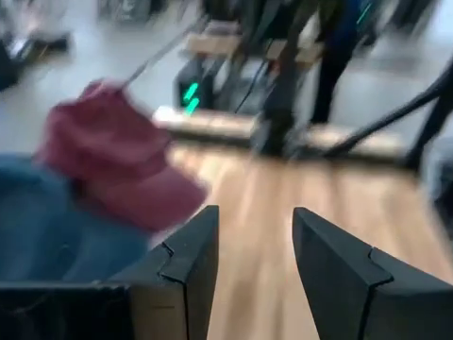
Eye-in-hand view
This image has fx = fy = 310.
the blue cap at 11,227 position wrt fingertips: left: 22 cm; down: 9 cm; forward: 16 cm
